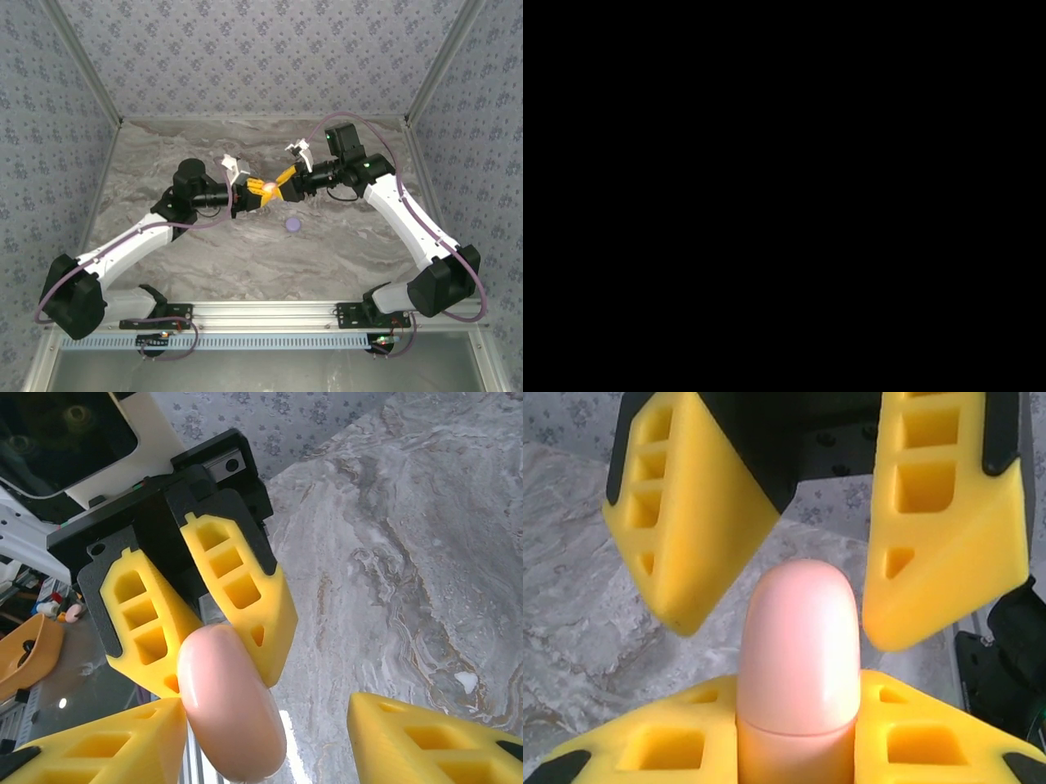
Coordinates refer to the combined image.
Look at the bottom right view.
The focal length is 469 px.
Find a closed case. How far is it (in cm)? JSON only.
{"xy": [799, 647], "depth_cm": 6.7}
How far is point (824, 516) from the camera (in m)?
0.765
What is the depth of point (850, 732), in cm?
6.8
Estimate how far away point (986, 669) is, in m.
0.467
